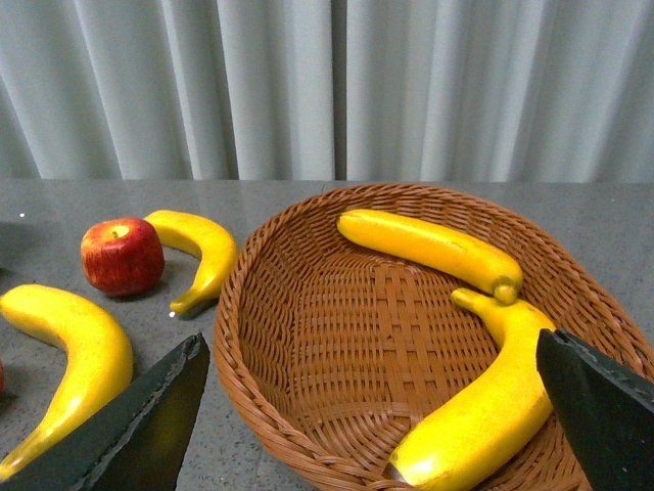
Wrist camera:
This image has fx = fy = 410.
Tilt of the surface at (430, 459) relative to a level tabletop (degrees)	7
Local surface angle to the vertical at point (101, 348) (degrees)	77
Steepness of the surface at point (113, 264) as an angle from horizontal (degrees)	81
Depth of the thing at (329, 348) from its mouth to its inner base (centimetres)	5.9
